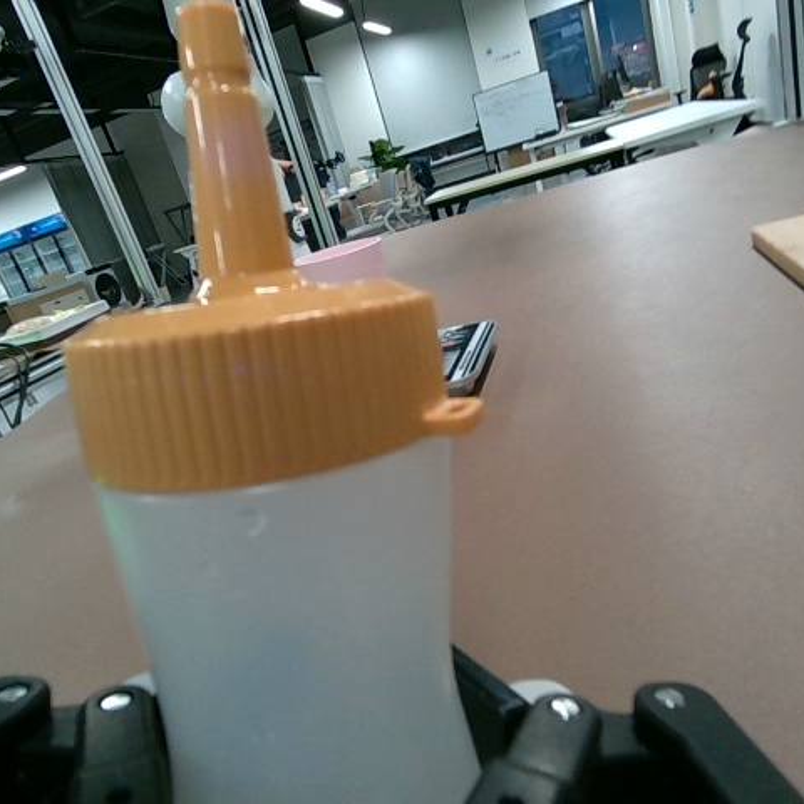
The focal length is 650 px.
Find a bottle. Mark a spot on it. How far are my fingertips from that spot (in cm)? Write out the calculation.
Where the fingertips would meet: at (356, 640), depth ~ 16.4 cm
Bottle: at (280, 622), depth ~ 9.0 cm
Ahead = object depth - fingertip depth = 9.0 - 16.4 = -7.4 cm
Right of the fingertips ~ -0.6 cm
Down from the fingertips ~ -3.0 cm
Total distance = sqrt(ahead**2 + right**2 + down**2) = sqrt((-7.4)**2 + (-0.6)**2 + (-3.0)**2) = 8.0 cm
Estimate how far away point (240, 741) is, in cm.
9.4
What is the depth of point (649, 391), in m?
0.403
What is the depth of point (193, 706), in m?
0.095
